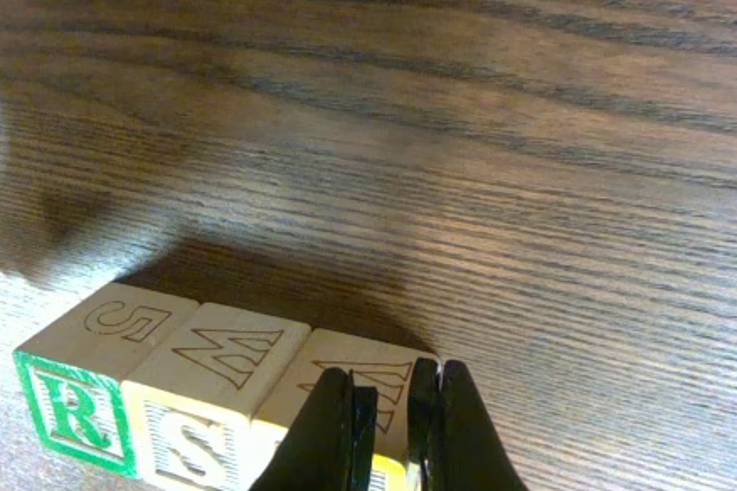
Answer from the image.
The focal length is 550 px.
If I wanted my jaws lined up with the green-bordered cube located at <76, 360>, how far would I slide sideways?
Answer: Left 61mm.
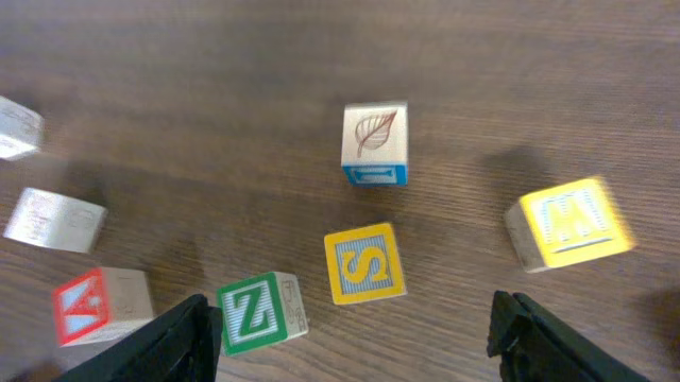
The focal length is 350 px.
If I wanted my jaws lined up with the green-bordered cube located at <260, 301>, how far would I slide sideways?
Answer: Left 34mm.
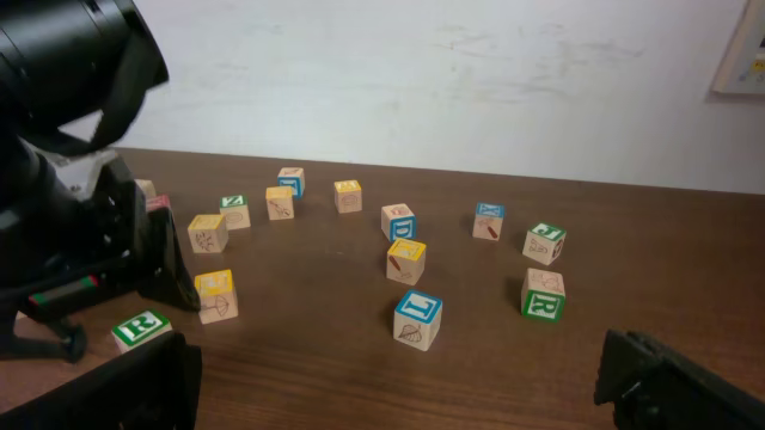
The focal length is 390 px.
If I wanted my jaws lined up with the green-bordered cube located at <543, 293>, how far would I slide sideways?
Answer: Right 140mm.
